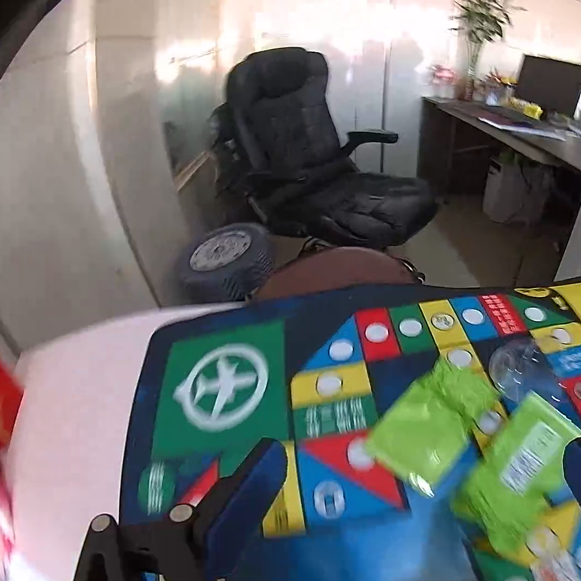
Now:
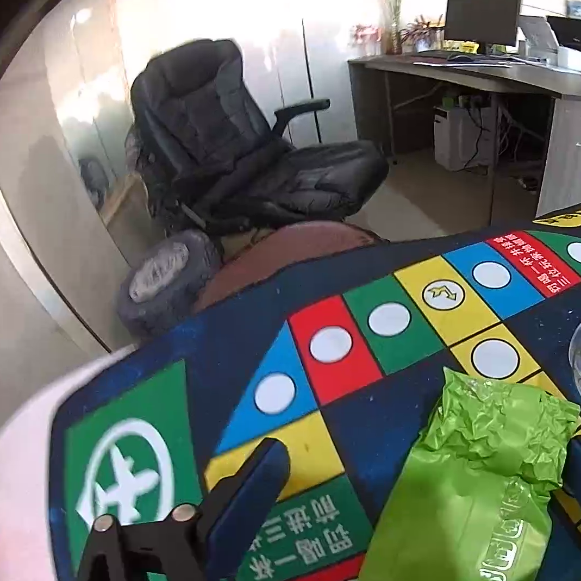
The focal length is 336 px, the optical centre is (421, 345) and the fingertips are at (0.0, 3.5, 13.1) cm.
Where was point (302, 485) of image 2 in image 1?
[347, 395]
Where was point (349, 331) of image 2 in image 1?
[388, 328]
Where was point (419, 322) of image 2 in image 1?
[426, 332]
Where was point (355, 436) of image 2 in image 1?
[381, 377]
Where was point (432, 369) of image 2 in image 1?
[428, 356]
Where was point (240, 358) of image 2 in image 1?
[322, 327]
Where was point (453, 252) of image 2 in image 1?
[455, 299]
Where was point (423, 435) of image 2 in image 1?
[417, 380]
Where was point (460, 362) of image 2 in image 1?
[442, 356]
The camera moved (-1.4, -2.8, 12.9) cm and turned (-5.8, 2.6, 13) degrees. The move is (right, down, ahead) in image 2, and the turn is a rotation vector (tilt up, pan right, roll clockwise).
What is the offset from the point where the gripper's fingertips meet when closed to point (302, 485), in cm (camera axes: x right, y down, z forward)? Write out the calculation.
In image 1: (347, 395)
Lens distortion: too large to triangulate
Depth ≈ 11.2 cm
Right of the camera ≈ -4.5 cm
Down from the camera ≈ 5.2 cm
Offset = (right, down, depth) - fingertips = (-4.5, 5.2, 11.2) - (0.0, 3.5, 13.1) = (-4.5, 1.7, -1.9) cm
Between the fingers? maybe
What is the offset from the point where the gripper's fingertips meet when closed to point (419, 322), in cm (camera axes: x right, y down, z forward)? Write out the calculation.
In image 1: (426, 332)
Lens distortion: small
With the camera's turn undone = (426, 332) rotated by (5.8, -2.6, -13) degrees = (404, 299)
Disparity in y = 299 - 322 = -23 px
Pixels from centre = 299 - 345 = -46 px
Depth = (focal length * move down - pixels from centre * move ahead) / disparity = (336 * (-2.8) - (-46) * 12.9) / (-23) = (-940.8 - (-593.4)) / (-23) = -347.4 / (-23) = 15.1 cm
Right of the camera = (x - centre x) * depth / focal length = (419 - 421) * 15.1 / 336 = -0.1 cm
Down from the camera = (y - centre y) * depth / focal length = (322 - 345) * 15.1 / 336 = -1.0 cm
Offset = (right, down, depth) - fingertips = (-0.1, -1.0, 15.1) - (0.0, 3.5, 13.1) = (-0.1, -4.5, 2.0) cm
Between the fingers? no
